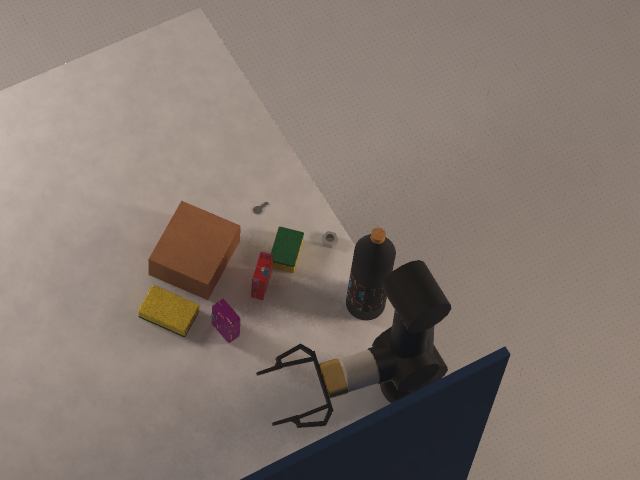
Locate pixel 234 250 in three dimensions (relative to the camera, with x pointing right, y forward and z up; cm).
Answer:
(-19.1, 425.8, -2.3)

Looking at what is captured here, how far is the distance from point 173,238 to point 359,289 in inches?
16.96

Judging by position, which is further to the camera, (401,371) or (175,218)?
(175,218)

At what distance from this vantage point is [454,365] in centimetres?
491.4

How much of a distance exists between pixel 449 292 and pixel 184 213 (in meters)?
1.04

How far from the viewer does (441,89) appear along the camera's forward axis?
532.7 cm

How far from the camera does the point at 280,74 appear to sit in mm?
5316

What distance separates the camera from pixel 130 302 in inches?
164.70

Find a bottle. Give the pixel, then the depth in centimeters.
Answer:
(370, 275), 401.8 centimeters

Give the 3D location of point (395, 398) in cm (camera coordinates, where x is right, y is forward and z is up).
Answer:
(16.1, 407.6, -33.8)

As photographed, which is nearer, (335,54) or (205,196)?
(205,196)

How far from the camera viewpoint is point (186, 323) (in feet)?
13.57

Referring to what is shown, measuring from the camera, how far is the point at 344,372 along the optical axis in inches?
149.72

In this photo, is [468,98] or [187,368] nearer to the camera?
[187,368]

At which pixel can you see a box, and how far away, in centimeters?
(225,320), 408.0 centimeters

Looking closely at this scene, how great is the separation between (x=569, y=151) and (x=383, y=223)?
57.4cm

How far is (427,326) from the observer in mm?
3747

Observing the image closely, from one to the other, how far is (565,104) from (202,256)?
5.092 ft

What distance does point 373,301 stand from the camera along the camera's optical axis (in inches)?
162.29
